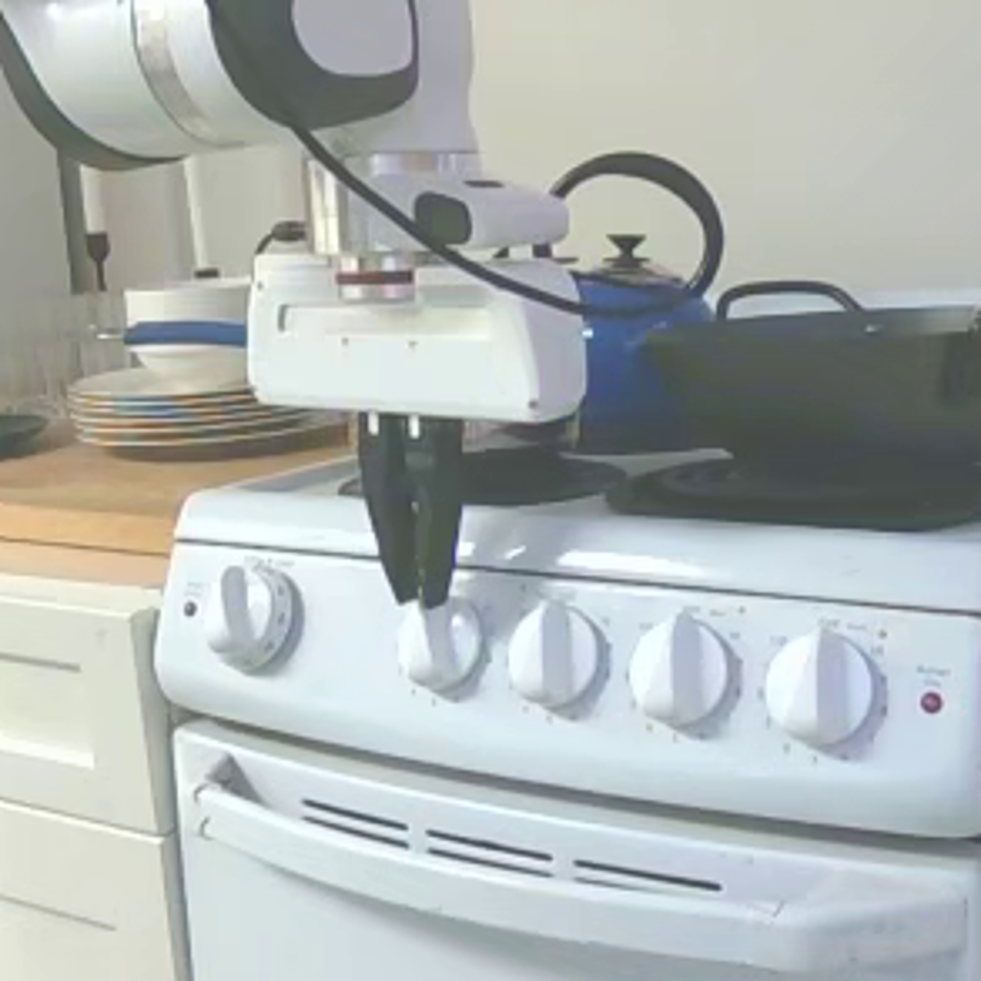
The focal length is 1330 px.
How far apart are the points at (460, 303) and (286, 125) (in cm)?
11.7
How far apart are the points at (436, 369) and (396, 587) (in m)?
0.120
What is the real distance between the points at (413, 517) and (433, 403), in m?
0.064
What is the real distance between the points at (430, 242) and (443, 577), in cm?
17.8
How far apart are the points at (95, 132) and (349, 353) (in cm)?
15.5
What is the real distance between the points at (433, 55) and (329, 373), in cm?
16.7
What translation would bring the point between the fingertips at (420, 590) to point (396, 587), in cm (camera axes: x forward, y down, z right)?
-0.6, -0.3, -1.1
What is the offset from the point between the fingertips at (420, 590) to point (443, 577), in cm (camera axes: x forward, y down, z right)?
-0.2, -0.7, 1.2
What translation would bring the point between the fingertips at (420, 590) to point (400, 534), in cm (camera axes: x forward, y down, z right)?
-1.0, -3.0, -0.9
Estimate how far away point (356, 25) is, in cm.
55.1
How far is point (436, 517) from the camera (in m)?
0.660
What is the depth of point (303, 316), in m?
0.679
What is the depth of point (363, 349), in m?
0.653
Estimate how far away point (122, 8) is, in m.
0.543
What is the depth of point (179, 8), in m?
0.524
